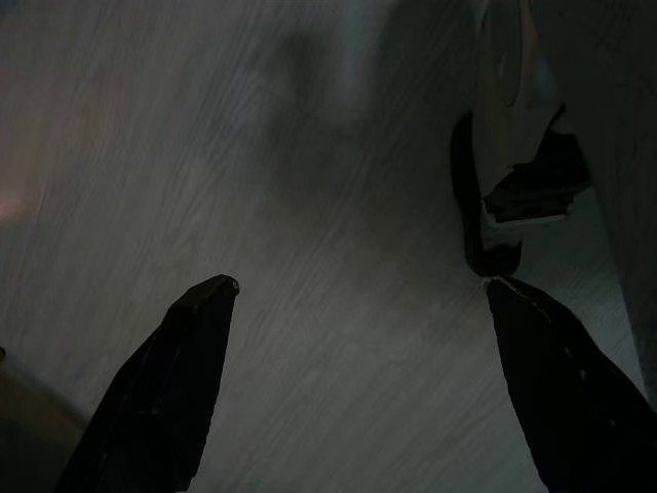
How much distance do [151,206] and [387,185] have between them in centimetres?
28.7

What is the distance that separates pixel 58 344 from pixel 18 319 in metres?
0.06

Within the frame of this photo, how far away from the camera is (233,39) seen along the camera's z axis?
1.427 ft

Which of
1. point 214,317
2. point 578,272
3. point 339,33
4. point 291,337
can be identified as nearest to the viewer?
point 214,317

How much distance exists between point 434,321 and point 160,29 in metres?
0.46

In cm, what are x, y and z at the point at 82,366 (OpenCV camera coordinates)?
(-36.8, 17.9, 61.5)

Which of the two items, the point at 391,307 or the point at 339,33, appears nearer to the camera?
the point at 339,33

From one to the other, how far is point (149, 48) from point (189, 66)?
47 millimetres

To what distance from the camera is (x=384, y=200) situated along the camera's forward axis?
483mm

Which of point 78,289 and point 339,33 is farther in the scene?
point 78,289

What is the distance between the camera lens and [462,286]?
20.01 inches

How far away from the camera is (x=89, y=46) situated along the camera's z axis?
0.46 meters

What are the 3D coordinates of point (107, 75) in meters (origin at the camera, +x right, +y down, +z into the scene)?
(-0.249, -0.188, 0.461)

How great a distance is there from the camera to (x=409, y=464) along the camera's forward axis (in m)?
0.60

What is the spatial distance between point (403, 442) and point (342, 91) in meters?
0.47

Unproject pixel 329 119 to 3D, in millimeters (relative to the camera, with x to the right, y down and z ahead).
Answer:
(-4, -138, 460)

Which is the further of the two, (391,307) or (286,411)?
(286,411)

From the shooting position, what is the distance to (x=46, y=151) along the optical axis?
0.49m

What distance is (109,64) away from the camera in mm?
458

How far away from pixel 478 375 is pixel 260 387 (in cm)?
29.7

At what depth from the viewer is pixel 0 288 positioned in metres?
0.58

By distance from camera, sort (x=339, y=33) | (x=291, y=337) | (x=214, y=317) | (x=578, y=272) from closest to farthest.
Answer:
(x=214, y=317) < (x=339, y=33) < (x=578, y=272) < (x=291, y=337)

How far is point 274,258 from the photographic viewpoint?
1.706 feet
